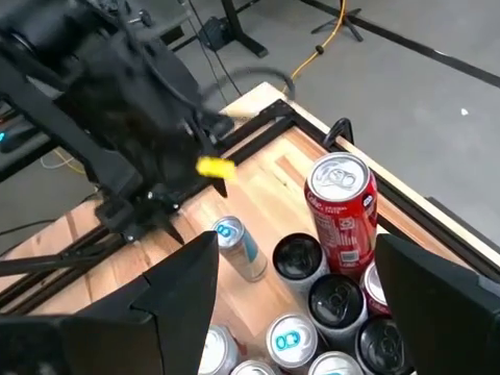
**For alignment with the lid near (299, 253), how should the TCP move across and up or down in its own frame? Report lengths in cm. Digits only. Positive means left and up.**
[-1.6, -13.7]

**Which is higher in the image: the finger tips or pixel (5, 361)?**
the finger tips

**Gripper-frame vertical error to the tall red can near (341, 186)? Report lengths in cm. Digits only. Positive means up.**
-4.5

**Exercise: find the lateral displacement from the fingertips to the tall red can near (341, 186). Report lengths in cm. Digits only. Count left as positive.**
-4.6

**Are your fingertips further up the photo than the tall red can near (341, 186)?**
no

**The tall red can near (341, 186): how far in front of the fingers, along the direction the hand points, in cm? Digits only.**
17.3

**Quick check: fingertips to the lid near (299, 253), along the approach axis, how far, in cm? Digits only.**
21.7

